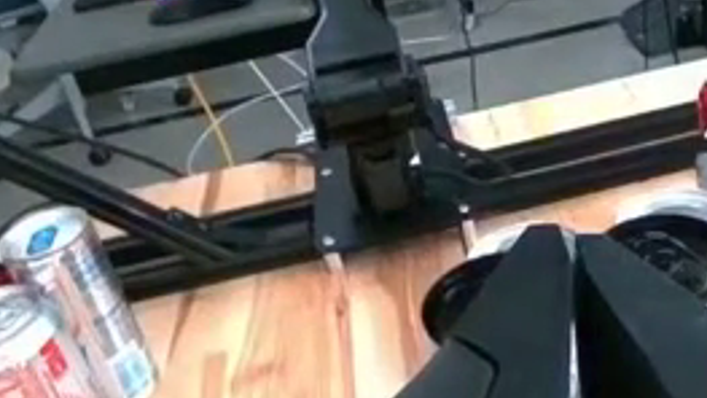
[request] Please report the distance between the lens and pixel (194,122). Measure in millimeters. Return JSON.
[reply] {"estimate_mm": 3034}
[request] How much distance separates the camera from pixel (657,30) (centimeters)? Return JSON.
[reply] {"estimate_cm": 280.3}
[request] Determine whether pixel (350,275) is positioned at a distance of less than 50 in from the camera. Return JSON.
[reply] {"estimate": true}
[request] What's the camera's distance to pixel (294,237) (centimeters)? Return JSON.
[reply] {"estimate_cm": 70.9}
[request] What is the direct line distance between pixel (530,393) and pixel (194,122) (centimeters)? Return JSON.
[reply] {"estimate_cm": 302.8}
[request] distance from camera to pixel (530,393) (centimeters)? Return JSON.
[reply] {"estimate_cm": 6.5}
